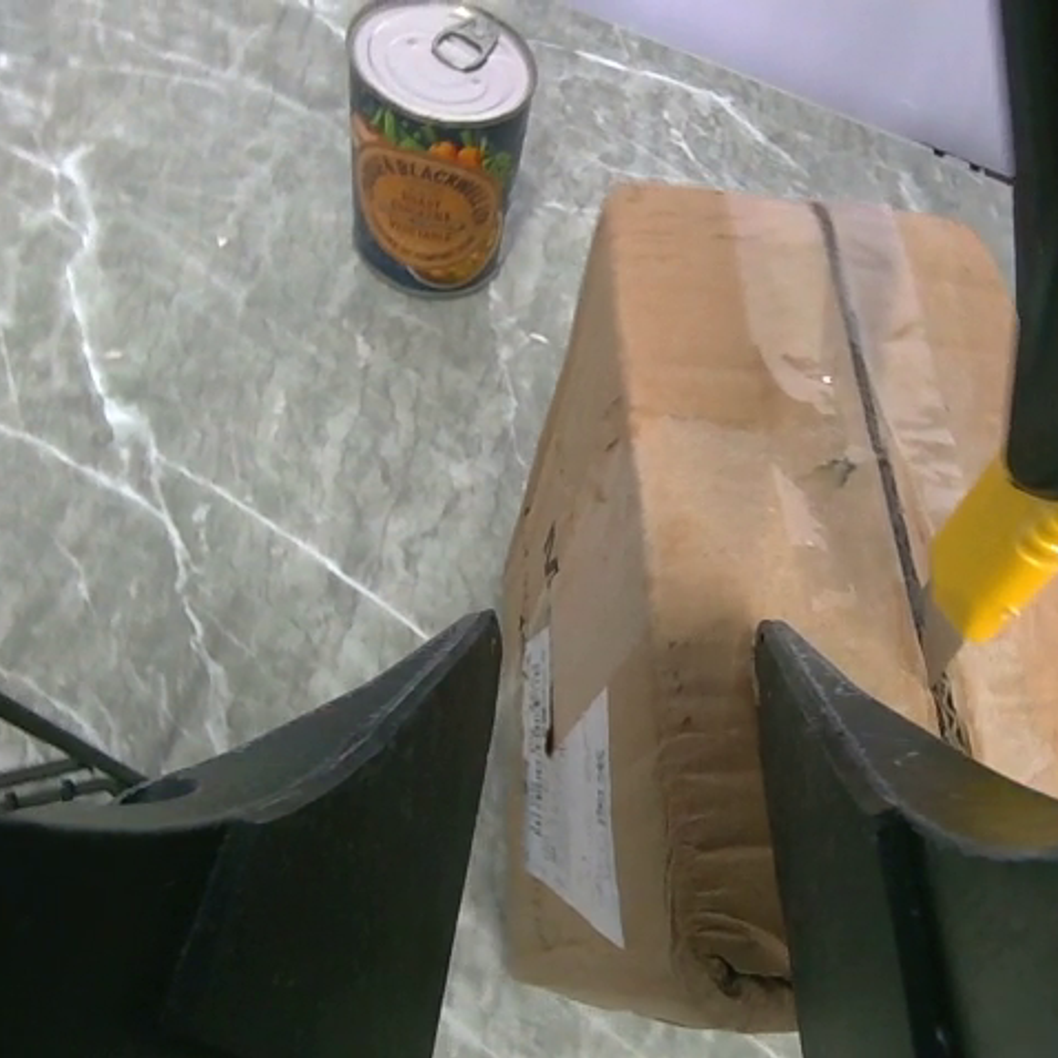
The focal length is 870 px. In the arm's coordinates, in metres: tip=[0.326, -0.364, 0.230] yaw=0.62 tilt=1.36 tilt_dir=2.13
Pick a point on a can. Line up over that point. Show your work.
Can: pixel (443, 76)
Going straight down, the gripper lands at: (608, 664)
Gap right in the image ≈ -0.060 m
Gap up in the image ≈ 0.267 m
Image right, in the arm's axes = (cos(yaw), sin(yaw)) = (cos(0.62), sin(0.62)) = (0.814, 0.581)
Image up, in the arm's axes = (-sin(yaw), cos(yaw)) = (-0.581, 0.814)
Move = gap right × image right + gap up × image up = -0.060 × (0.814, 0.581) + 0.267 × (-0.581, 0.814) = (-0.204, 0.182) m
Goal = tip + move = (0.326, -0.364) + (-0.204, 0.182) = (0.122, -0.182) m
Length of the move = √((-0.204)² + 0.182²) = 0.273 m
Already lined up (within 0.02 m)? 0.273 ≥ 0.02, so no
